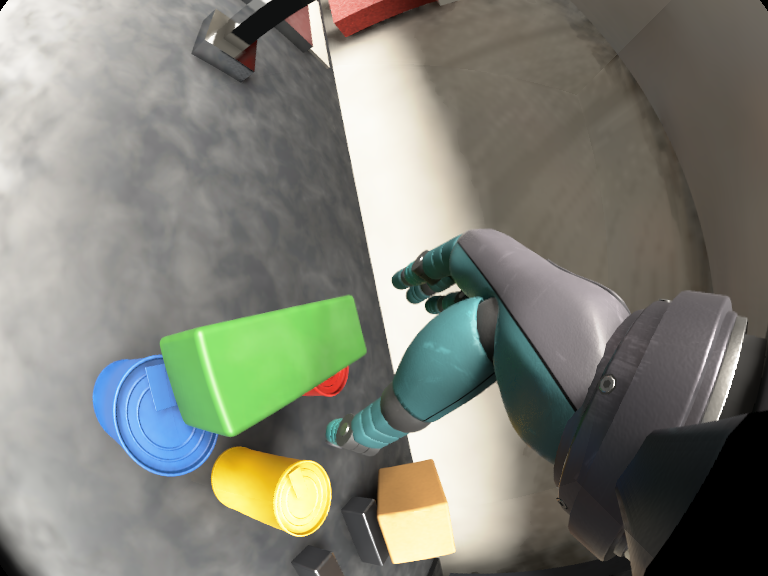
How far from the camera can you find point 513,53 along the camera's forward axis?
539 millimetres

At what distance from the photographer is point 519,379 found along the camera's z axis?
6.0 cm

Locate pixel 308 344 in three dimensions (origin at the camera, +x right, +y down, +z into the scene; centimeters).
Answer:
(-4.4, 3.3, 16.1)

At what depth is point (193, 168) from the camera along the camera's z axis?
0.24 m

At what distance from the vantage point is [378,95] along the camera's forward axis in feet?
2.29

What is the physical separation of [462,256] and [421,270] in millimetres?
54

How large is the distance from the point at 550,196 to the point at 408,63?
0.56m

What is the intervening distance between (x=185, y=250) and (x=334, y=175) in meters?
0.38

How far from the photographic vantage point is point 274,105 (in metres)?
0.39

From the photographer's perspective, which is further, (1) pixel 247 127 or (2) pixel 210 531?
(1) pixel 247 127

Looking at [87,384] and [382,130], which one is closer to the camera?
[87,384]

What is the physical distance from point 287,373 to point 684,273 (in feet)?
2.61

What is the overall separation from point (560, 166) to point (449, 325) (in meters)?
0.65

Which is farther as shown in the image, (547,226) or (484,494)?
(484,494)

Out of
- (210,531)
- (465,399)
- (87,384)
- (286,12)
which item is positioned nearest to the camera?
(465,399)

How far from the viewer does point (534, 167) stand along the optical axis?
547 millimetres

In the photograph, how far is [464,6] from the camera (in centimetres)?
57.8

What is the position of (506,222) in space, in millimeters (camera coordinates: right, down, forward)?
(270, -144, 578)

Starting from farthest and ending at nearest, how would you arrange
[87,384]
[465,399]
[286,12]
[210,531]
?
1. [286,12]
2. [210,531]
3. [87,384]
4. [465,399]

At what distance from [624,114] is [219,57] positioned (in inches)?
33.64

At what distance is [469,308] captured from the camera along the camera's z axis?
0.272 feet

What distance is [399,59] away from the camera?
67.0 cm

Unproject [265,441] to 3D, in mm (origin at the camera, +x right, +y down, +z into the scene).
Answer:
(-127, 165, 257)
